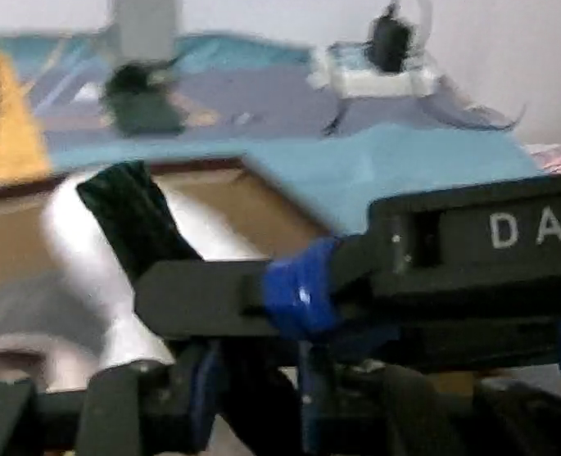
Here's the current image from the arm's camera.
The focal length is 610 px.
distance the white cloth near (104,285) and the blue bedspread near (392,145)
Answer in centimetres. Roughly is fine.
~46 centimeters.
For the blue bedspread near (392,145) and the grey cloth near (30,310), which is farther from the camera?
The blue bedspread.
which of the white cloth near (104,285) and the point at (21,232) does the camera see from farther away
The point at (21,232).
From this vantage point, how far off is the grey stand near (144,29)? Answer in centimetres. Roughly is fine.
~56 centimeters.
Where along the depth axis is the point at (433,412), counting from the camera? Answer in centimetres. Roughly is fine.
~9 centimeters.
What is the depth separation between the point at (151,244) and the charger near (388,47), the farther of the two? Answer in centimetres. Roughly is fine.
~57 centimeters.
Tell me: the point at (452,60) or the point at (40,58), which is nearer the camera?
The point at (40,58).
